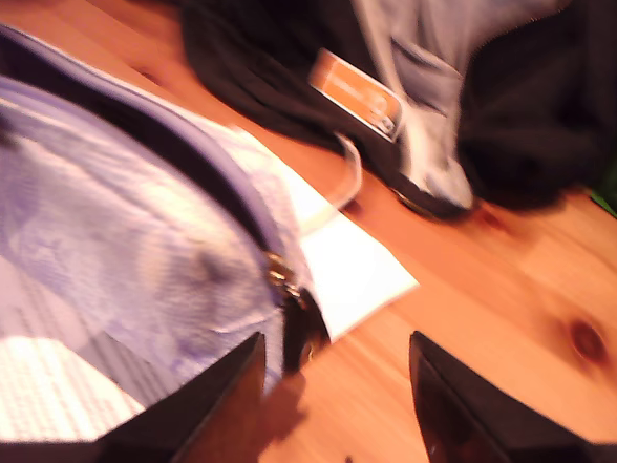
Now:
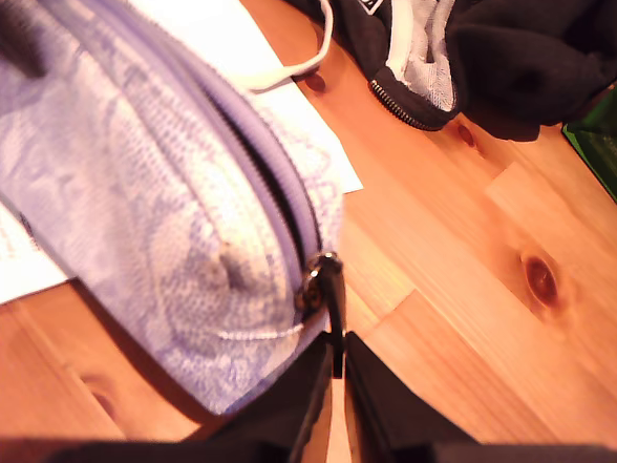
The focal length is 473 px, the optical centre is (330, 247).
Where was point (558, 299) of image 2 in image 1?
[609, 357]
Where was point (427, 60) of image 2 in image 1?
[444, 168]
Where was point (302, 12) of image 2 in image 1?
[337, 154]
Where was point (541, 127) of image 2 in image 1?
[569, 198]
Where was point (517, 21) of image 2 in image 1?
[512, 123]
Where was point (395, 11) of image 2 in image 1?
[411, 134]
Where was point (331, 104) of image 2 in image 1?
[370, 223]
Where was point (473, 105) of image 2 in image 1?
[494, 195]
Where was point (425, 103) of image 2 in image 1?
[447, 205]
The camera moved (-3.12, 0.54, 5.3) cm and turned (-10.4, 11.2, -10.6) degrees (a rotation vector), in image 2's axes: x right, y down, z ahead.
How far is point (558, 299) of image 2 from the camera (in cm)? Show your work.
Same point in image 1: (609, 357)
Lens distortion: small
Without the rotation = (609, 357) rotated by (10.4, -11.2, 10.6) degrees = (476, 300)
Parallax in x = 476 − 558 = -82 px
Pixels from centre = 476 − 330 = 146 px
Depth = (focal length × move right − pixels from centre × move ahead) ÷ parallax = (473 × (-3.12) − 146 × 5.3) ÷ (-82) = (-1475.76 − 773.8) ÷ (-82) = -2249.56 ÷ (-82) = 27.4 cm
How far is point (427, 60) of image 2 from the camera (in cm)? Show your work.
Same point in image 1: (444, 168)
Lens distortion: small
Without the rotation = (444, 168) rotated by (10.4, -11.2, 10.6) degrees = (373, 95)
Parallax in x = 373 − 427 = -54 px
Pixels from centre = 373 − 330 = 43 px
Depth = (focal length × move right − pixels from centre × move ahead) ÷ parallax = (473 × (-3.12) − 43 × 5.3) ÷ (-54) = (-1475.76 − 227.9) ÷ (-54) = -1703.66 ÷ (-54) = 31.5 cm
